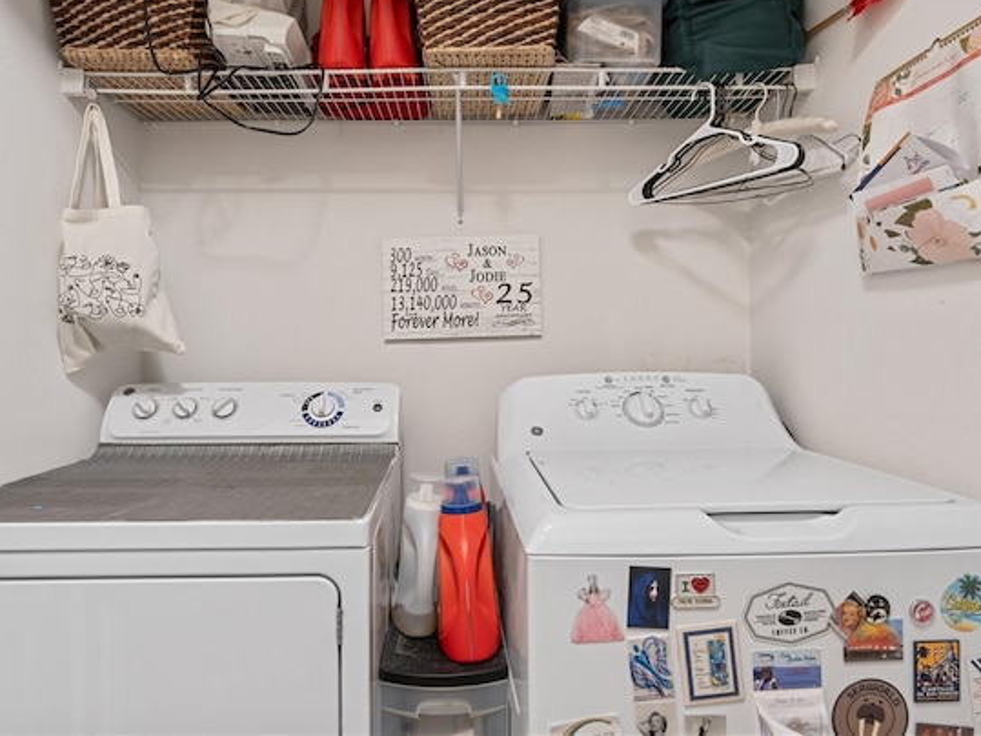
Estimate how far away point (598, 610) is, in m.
0.811
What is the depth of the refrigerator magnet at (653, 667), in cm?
80.9
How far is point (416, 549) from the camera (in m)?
1.161
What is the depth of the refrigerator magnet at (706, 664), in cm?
81.2
